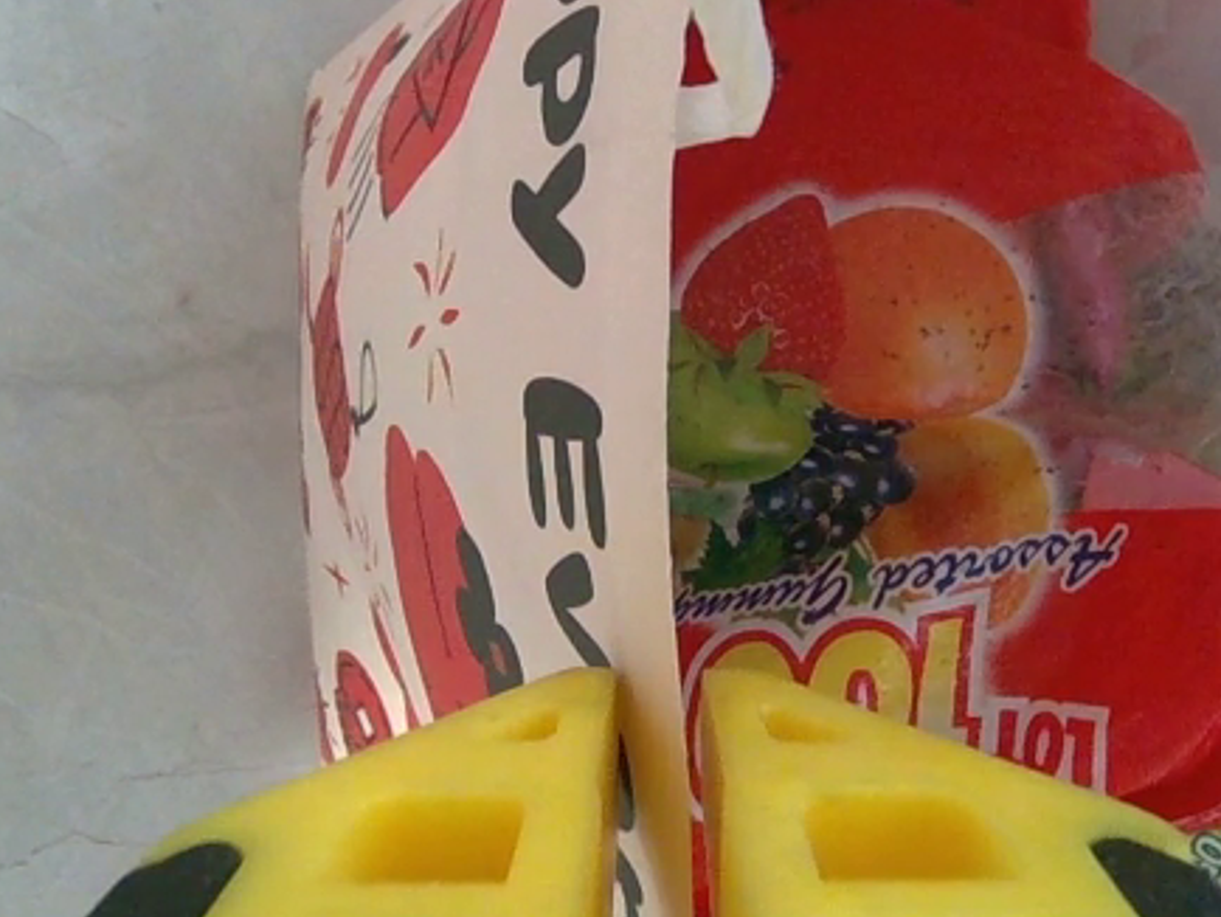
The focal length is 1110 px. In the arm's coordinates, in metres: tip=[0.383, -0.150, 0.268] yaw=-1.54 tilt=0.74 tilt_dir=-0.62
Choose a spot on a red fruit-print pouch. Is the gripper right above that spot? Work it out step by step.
Red fruit-print pouch: pixel (980, 403)
Spot straight below the gripper: (485, 646)
Gap right in the image ≈ 0.077 m
Gap up in the image ≈ 0.029 m
Image right, in the arm's axes = (cos(yaw), sin(yaw)) = (cos(-1.54), sin(-1.54)) = (0.031, -1.000)
Image up, in the arm's axes = (-sin(yaw), cos(yaw)) = (1.000, 0.031)
Move = gap right × image right + gap up × image up = 0.077 × (0.031, -1.000) + 0.029 × (1.000, 0.031) = (0.031, -0.076) m
Target = tip + move = (0.383, -0.150) + (0.031, -0.076) = (0.414, -0.226) m
Length of the move = √(0.031² + (-0.076)²) = 0.082 m
Lined up (within 0.02 m)? 0.082 ≥ 0.02, so no
